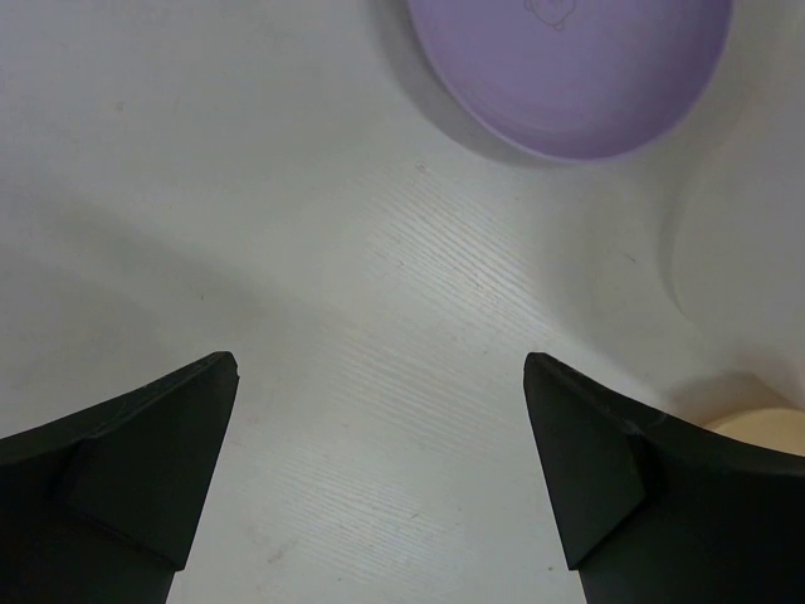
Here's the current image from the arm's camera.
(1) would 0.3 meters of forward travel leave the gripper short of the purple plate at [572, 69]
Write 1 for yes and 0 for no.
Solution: 0
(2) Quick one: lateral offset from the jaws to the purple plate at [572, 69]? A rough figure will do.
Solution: right by 0.10 meters
